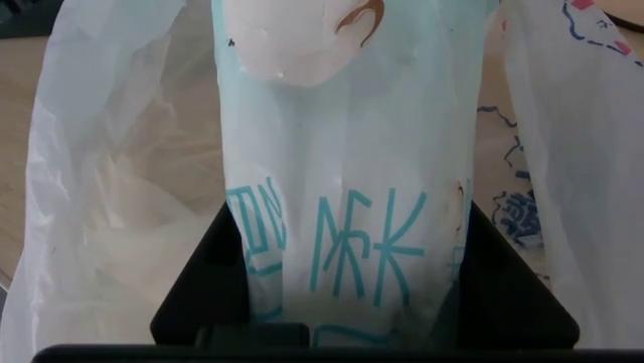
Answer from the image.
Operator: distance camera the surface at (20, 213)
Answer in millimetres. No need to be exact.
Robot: 215 mm
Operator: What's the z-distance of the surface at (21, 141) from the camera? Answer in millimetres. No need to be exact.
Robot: 265 mm
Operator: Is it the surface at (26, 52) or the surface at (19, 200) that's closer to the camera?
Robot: The surface at (19, 200)
